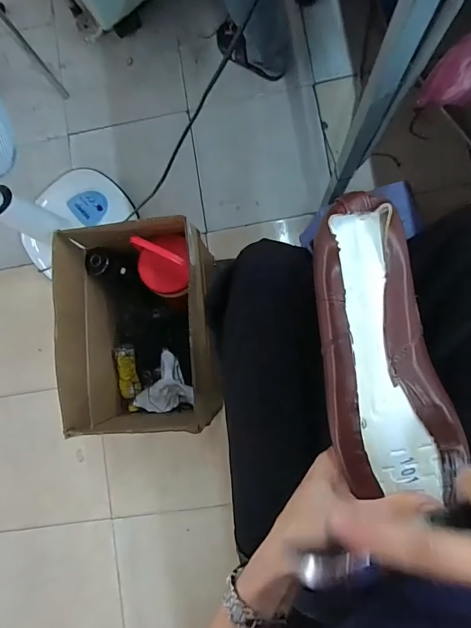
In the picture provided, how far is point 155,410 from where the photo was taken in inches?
42.54

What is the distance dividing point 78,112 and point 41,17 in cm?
37.1

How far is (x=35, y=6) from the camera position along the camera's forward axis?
4.343 ft

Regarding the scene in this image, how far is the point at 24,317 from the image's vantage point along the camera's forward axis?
1236 mm

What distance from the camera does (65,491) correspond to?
47.03 inches

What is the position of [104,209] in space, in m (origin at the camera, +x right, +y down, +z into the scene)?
(-0.392, -0.312, 1.180)

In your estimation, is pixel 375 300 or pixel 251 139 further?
pixel 251 139

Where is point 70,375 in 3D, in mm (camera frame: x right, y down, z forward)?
(-365, 136, 874)

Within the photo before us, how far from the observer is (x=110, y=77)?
1.293 m

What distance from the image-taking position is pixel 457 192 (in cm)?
118.5

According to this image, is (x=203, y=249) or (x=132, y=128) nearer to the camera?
(x=203, y=249)

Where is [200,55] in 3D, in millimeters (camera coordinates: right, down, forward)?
(-113, -829, 1268)

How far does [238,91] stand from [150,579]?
1.485 m

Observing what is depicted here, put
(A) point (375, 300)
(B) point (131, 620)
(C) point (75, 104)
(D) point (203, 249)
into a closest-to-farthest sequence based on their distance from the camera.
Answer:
(A) point (375, 300) < (D) point (203, 249) < (B) point (131, 620) < (C) point (75, 104)

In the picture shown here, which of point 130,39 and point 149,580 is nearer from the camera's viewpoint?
point 149,580

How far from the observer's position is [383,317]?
0.891ft

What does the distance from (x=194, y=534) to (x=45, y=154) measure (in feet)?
4.112

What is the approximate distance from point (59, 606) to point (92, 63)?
1.707 meters

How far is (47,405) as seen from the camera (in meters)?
1.198

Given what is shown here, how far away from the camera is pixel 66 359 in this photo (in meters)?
0.865

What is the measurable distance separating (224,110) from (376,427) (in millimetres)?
1195

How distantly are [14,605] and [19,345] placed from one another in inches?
30.94

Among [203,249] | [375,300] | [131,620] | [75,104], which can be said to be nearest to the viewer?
[375,300]
